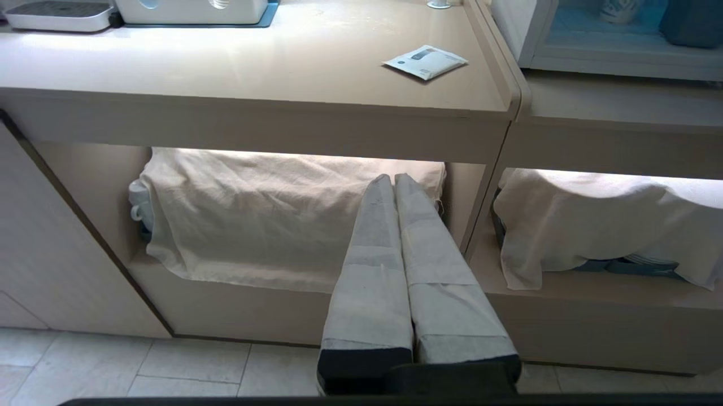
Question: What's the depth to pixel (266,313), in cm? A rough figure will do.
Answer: About 104 centimetres.

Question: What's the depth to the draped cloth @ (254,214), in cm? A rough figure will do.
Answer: About 89 centimetres.

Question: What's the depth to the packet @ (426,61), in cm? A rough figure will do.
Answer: About 64 centimetres.

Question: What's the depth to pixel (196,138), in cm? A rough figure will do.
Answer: About 61 centimetres.

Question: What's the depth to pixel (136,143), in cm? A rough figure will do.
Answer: About 63 centimetres.

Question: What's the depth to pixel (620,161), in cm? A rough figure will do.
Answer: About 58 centimetres.

